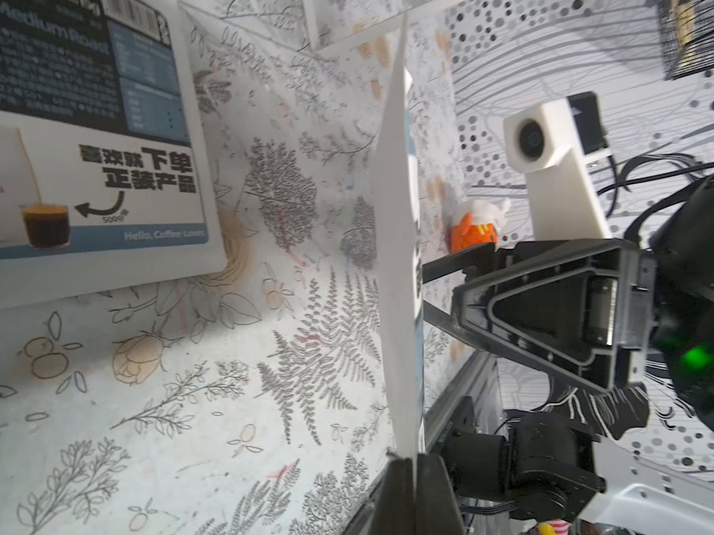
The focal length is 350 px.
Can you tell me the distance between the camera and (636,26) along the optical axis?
1.613 ft

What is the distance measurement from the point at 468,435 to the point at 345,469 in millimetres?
195

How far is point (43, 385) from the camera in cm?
13.1

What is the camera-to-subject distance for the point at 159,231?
0.156 m

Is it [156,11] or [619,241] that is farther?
[156,11]

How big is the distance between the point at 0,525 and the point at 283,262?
14.1 centimetres

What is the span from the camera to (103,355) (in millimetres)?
145

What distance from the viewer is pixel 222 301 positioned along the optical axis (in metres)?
0.186

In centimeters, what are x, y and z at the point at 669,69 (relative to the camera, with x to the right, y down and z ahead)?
(43.3, -25.9, 43.2)

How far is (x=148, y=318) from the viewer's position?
0.158 metres

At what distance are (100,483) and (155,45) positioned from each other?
0.530ft

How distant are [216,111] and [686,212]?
27.0 cm

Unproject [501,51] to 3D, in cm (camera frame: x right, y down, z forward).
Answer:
(26.2, -36.3, 60.3)

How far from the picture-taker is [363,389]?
28.4 centimetres

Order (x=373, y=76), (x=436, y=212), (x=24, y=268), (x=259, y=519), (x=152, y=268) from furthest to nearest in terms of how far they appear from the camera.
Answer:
(x=436, y=212) → (x=373, y=76) → (x=259, y=519) → (x=152, y=268) → (x=24, y=268)

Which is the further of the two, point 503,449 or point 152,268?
point 503,449

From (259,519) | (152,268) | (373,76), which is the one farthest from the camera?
(373,76)

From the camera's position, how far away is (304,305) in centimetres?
23.6

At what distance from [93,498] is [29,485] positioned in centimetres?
2.0

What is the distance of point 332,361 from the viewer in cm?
25.4

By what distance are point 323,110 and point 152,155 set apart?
0.148 meters

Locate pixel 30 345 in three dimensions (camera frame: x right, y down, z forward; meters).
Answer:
(-0.102, 0.023, 0.129)

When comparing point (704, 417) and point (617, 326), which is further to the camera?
point (704, 417)
